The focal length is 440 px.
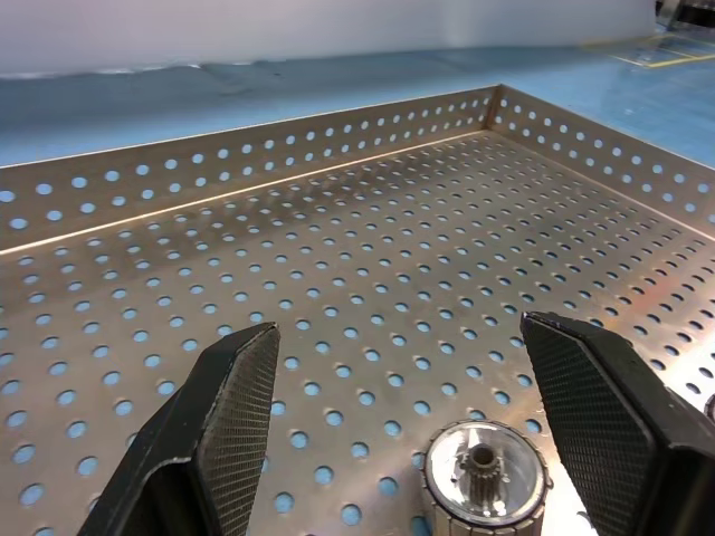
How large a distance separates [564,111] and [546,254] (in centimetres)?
15.3

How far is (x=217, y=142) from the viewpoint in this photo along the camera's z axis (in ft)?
0.831

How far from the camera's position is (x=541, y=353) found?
0.313 feet

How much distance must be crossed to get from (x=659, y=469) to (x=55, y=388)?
18.7cm

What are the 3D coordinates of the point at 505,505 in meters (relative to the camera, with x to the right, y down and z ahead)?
(0.042, 0.067, 0.125)

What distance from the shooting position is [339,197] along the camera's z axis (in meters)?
0.286

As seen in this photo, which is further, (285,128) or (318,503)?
(285,128)

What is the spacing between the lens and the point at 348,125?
0.303 meters

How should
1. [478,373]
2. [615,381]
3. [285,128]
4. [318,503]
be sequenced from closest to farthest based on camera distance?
[615,381] → [318,503] → [478,373] → [285,128]

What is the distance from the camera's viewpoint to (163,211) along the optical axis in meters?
0.253

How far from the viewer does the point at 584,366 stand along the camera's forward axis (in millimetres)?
77

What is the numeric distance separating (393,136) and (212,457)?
306 millimetres

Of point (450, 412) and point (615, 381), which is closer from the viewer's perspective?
point (615, 381)

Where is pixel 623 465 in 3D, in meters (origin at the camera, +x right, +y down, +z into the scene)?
(0.040, 0.029, 0.065)

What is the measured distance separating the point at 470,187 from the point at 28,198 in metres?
0.266

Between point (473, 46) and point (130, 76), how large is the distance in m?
0.500

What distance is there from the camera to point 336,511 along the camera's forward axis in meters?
0.143

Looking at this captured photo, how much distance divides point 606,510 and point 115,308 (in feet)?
0.641

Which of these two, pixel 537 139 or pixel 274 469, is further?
pixel 537 139

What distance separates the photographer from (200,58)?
1.495 feet

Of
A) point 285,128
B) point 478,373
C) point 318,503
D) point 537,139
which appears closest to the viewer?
point 318,503

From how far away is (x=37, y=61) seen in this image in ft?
1.244

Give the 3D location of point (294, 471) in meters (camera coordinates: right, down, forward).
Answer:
(-0.022, 0.070, 0.151)
